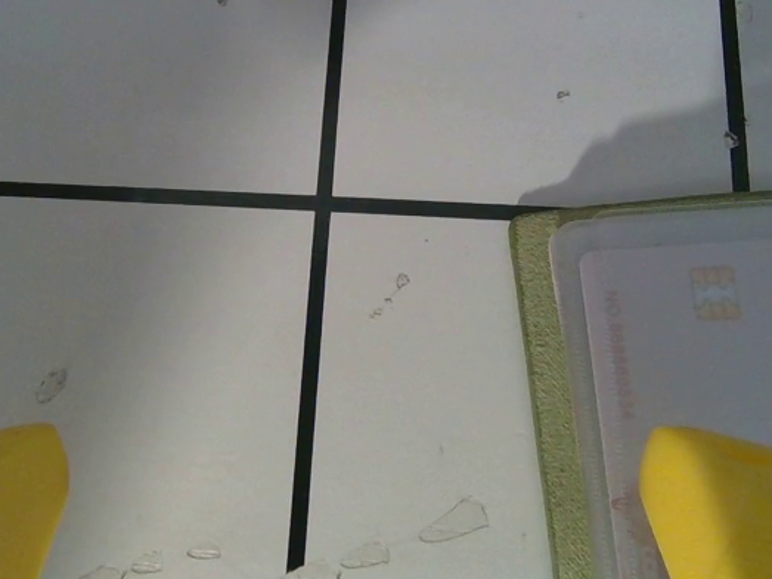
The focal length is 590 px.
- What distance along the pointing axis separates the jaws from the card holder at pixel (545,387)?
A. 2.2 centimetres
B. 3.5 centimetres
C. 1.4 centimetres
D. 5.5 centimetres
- B
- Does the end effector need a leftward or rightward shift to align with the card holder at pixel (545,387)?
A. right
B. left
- A
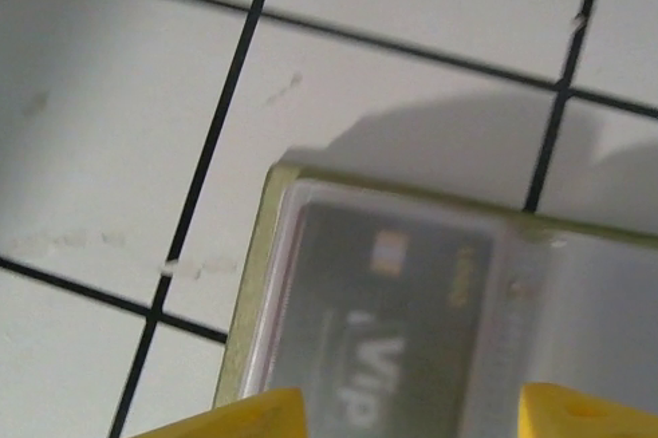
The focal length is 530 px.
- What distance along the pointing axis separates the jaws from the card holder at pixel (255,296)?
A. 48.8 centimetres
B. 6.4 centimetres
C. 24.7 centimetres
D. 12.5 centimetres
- B
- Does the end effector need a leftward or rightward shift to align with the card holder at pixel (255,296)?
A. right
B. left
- B
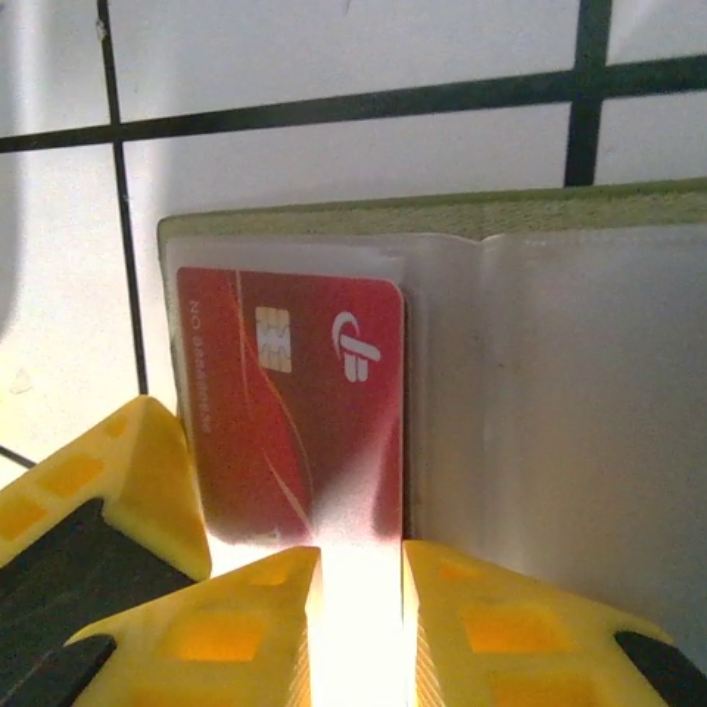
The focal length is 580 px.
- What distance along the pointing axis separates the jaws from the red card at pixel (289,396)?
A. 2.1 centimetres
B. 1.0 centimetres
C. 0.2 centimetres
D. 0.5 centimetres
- A
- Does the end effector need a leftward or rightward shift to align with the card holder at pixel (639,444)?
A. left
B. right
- B
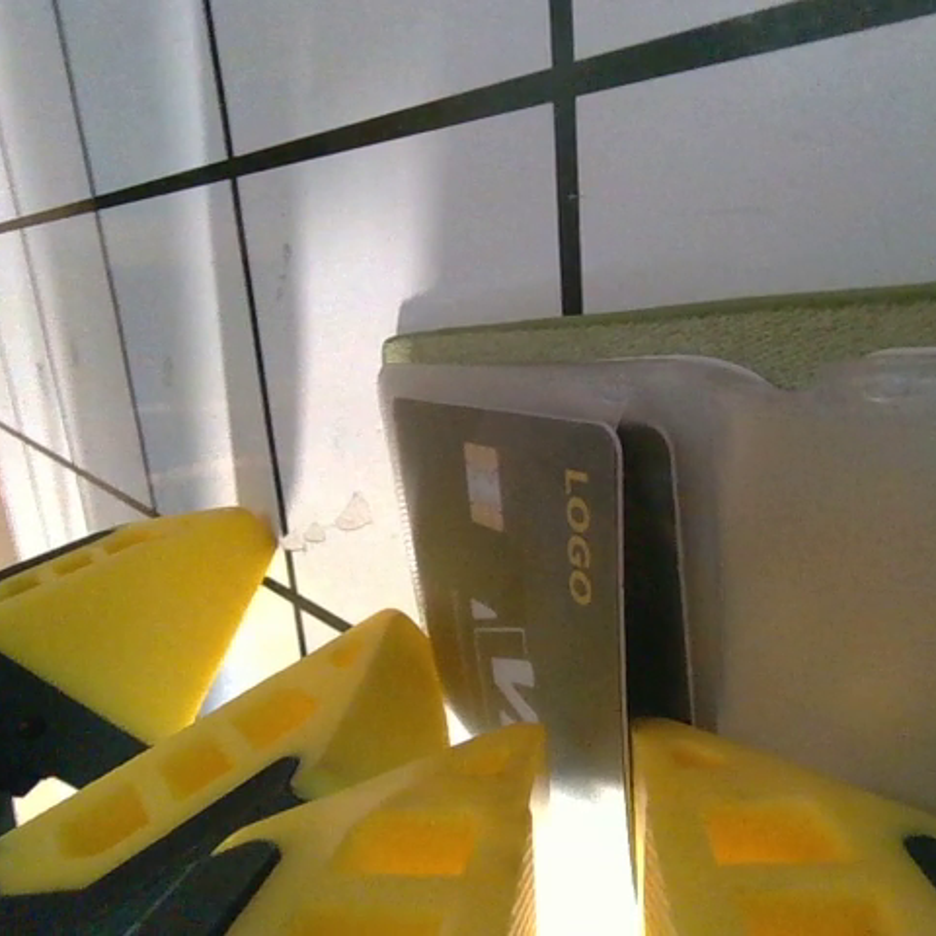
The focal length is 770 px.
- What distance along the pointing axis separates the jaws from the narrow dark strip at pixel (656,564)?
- 1.1 centimetres
